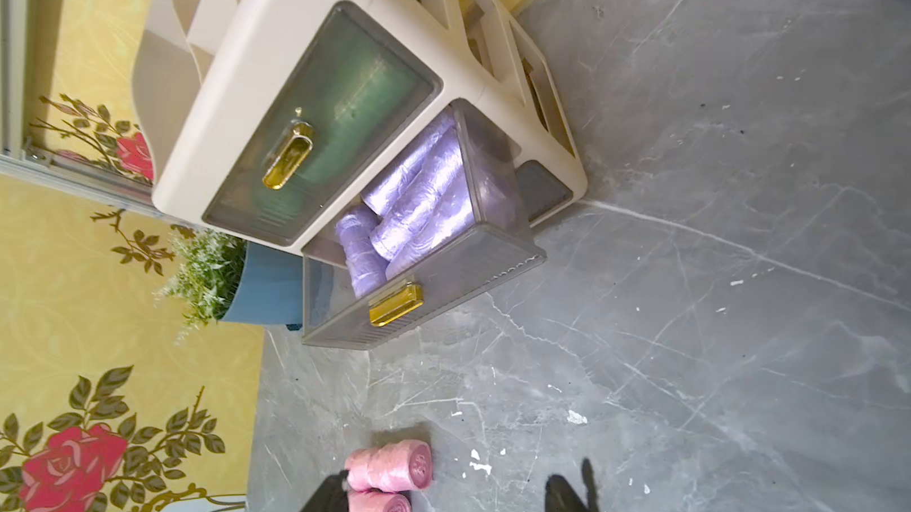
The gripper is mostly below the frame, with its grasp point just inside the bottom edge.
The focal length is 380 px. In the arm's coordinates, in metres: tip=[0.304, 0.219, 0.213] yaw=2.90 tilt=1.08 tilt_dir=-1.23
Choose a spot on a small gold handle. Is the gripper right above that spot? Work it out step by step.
Small gold handle: at (297, 144)
Going straight down, the gripper lands at: (683, 463)
Error right in the picture ≈ -0.117 m
Error up in the picture ≈ 0.166 m
Picture right, in the arm's axes = (cos(yaw), sin(yaw)) = (cos(2.90), sin(2.90)) = (-0.971, 0.239)
Picture up, in the arm's axes = (-sin(yaw), cos(yaw)) = (-0.239, -0.971)
Move = error right * picture right + error up * picture up = -0.117 * (-0.971, 0.239) + 0.166 * (-0.239, -0.971) = (0.074, -0.189) m
Goal = tip + move = (0.304, 0.219) + (0.074, -0.189) = (0.378, 0.030) m
Length of the move = sqrt(0.074^2 + (-0.189)^2) = 0.203 m
Lined up (within 0.02 m)? 0.203 >= 0.02, so no
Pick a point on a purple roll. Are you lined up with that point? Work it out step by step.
Purple roll: at (365, 264)
Going straight down, the gripper lands at: (683, 463)
Error right in the picture ≈ -0.150 m
Error up in the picture ≈ 0.125 m
Picture right, in the arm's axes = (cos(yaw), sin(yaw)) = (cos(2.90), sin(2.90)) = (-0.971, 0.239)
Picture up, in the arm's axes = (-sin(yaw), cos(yaw)) = (-0.239, -0.971)
Move = error right * picture right + error up * picture up = -0.150 * (-0.971, 0.239) + 0.125 * (-0.239, -0.971) = (0.116, -0.157) m
Goal = tip + move = (0.304, 0.219) + (0.116, -0.157) = (0.420, 0.062) m
Length of the move = sqrt(0.116^2 + (-0.157)^2) = 0.195 m
Lined up (within 0.02 m)? 0.195 >= 0.02, so no
